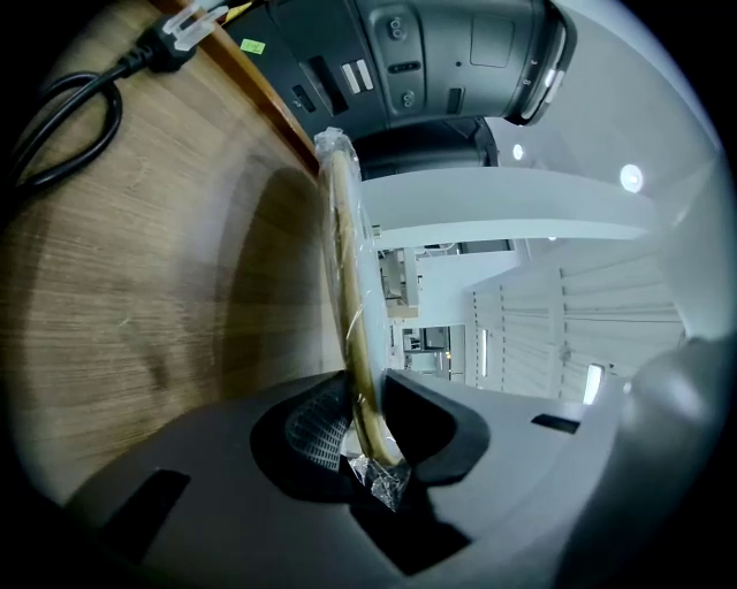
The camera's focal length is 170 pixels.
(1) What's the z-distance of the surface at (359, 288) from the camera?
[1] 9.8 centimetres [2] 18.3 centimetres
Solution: [1] 9.8 centimetres
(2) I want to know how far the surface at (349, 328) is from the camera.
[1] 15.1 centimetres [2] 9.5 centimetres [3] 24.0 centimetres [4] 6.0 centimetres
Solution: [2] 9.5 centimetres
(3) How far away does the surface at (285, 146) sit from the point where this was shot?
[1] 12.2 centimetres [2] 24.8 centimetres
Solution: [1] 12.2 centimetres
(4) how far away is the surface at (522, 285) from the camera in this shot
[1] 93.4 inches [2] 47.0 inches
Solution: [1] 93.4 inches
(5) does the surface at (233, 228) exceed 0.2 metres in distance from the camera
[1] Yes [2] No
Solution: [2] No
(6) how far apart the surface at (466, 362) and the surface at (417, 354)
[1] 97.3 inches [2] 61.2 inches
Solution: [2] 61.2 inches
